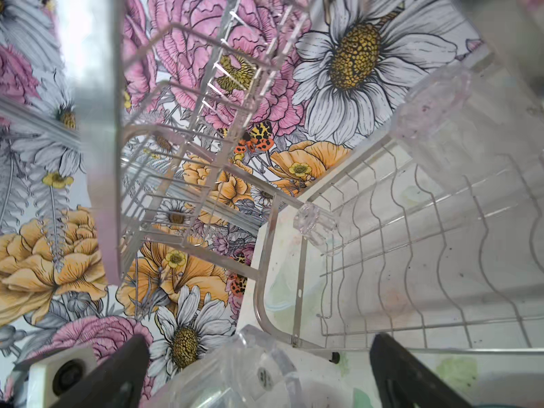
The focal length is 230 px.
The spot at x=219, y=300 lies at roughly 77 cm from the camera.
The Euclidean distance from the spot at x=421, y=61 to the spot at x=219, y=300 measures 78 cm.
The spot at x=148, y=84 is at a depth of 55 cm.
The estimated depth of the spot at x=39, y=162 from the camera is 66 cm.
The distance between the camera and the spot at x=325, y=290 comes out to 43 cm.
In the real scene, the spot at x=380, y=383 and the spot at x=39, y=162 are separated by 96 cm, point to point.
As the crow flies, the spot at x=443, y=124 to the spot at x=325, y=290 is 32 cm.
